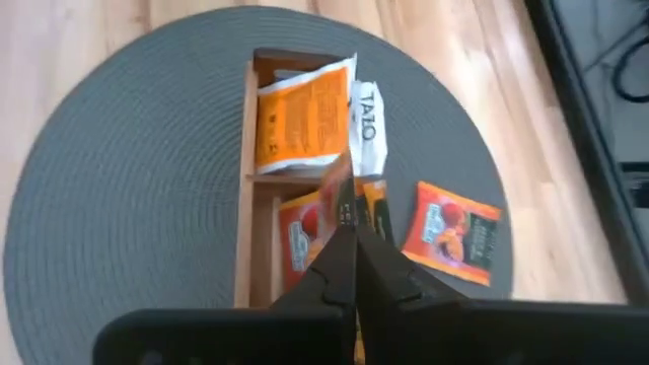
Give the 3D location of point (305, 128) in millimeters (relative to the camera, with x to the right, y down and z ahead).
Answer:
(-11, -37, 215)

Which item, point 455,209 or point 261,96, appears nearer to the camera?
point 261,96

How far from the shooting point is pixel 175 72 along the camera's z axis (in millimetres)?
258

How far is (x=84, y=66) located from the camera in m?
0.244

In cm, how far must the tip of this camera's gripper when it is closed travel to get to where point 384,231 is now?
8.0

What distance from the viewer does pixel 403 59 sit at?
1.013 ft

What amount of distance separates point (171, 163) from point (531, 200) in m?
0.311

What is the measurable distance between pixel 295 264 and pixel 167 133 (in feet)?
0.446

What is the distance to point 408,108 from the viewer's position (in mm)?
295

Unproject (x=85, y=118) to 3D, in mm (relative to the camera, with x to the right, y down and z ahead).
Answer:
(-170, -48, 234)

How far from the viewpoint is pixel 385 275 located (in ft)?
0.234

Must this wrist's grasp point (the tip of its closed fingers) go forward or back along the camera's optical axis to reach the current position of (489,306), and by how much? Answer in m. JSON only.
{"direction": "back", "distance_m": 0.073}

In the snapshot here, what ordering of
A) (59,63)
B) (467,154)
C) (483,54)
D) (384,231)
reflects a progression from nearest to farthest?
(384,231)
(59,63)
(467,154)
(483,54)

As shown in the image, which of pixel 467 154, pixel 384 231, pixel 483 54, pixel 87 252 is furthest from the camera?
pixel 483 54

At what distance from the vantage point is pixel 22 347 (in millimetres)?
193

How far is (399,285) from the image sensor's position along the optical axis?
67 mm

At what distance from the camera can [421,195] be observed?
0.271 m

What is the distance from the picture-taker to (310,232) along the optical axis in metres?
0.214

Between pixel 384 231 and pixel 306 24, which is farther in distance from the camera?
pixel 306 24

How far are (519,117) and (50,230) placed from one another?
1.316 ft

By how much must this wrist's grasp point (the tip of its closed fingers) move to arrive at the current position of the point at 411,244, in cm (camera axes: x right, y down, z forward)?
(6.0, 2.9, 14.9)

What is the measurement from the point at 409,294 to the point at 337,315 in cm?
3.2

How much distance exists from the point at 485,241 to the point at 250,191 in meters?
0.200

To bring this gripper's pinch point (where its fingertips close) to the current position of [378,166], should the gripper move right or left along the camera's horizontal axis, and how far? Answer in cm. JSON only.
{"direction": "right", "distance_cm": 2.4}

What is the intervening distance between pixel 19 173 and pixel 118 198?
0.208ft

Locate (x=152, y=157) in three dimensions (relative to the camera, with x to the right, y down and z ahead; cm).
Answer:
(-12.3, -2.0, 23.7)

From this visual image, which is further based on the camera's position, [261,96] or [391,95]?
[391,95]
